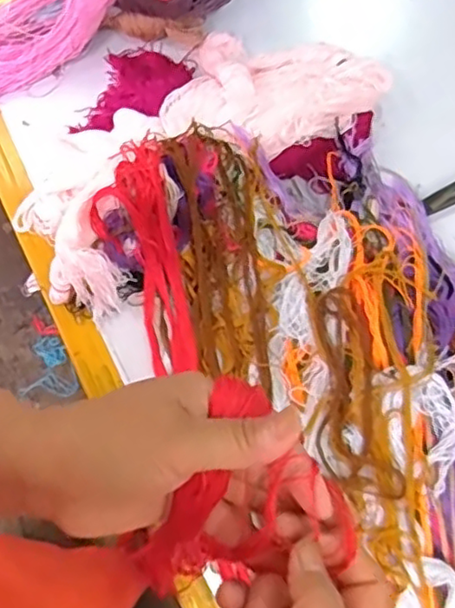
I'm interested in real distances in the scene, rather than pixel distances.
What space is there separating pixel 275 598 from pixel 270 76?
67.2cm

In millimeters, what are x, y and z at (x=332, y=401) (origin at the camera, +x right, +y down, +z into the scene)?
(102, 93, 658)

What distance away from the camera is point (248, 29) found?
893 millimetres

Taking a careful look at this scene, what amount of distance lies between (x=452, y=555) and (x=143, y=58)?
672mm

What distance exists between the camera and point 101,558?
0.675 meters

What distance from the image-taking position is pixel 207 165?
0.681 metres

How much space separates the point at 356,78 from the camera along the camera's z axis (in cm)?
79.0

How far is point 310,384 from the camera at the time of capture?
0.670 m

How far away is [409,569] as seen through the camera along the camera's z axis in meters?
0.622

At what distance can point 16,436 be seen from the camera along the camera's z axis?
29.6 centimetres

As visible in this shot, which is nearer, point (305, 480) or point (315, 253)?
point (305, 480)

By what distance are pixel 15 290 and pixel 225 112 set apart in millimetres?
806

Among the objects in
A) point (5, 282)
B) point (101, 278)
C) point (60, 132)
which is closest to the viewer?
point (101, 278)

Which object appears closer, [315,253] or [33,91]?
[315,253]

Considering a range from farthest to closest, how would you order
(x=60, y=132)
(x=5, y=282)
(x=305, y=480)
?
1. (x=5, y=282)
2. (x=60, y=132)
3. (x=305, y=480)

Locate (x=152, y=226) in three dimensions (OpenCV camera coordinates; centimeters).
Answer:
(-8.2, -8.6, 68.3)

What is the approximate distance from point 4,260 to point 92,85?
2.303 ft

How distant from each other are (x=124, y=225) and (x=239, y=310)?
0.531 feet

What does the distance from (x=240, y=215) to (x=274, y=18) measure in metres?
0.392

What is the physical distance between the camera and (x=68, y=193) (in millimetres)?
709

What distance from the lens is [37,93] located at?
2.597 ft

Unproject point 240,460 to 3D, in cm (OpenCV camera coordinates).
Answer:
(0.5, 7.1, 30.3)
